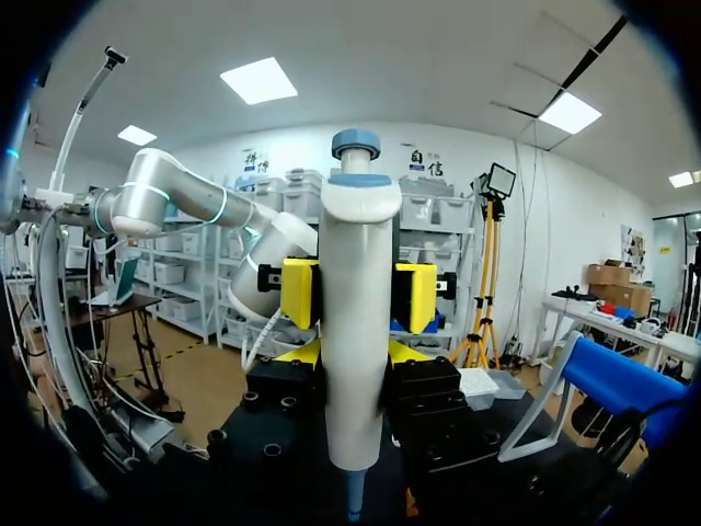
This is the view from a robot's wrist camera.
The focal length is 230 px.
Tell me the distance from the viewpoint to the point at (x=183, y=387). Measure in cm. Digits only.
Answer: 119.5
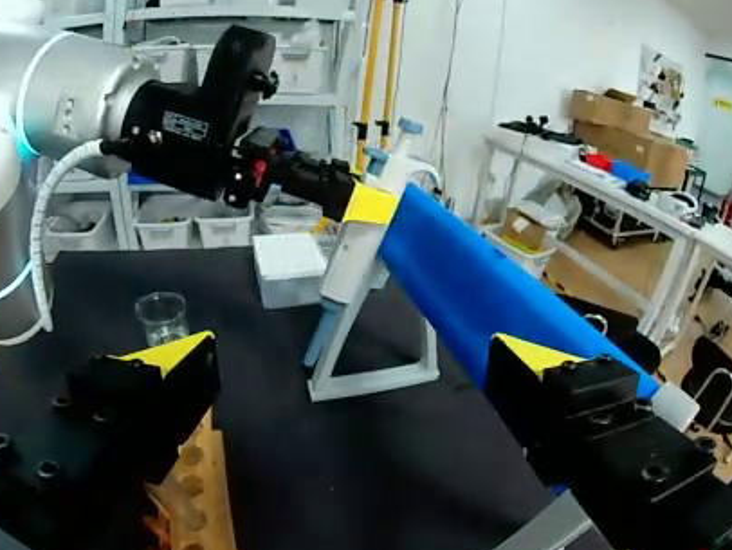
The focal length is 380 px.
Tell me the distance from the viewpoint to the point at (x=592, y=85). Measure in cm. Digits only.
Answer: 272.0
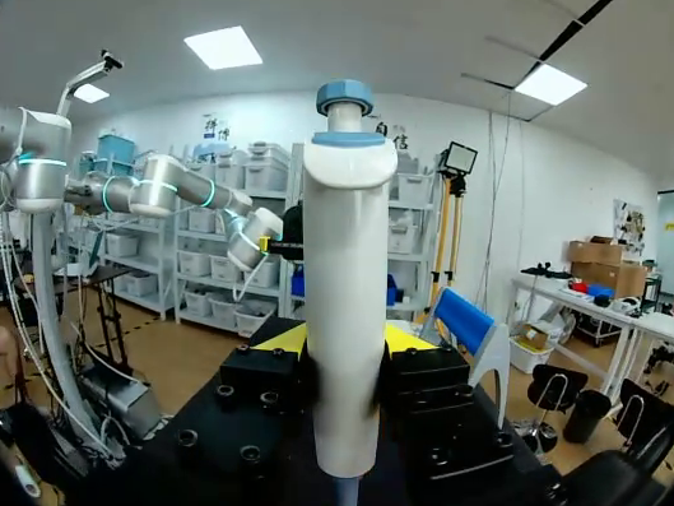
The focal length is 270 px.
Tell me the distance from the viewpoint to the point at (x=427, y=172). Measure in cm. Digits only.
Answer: 251.9
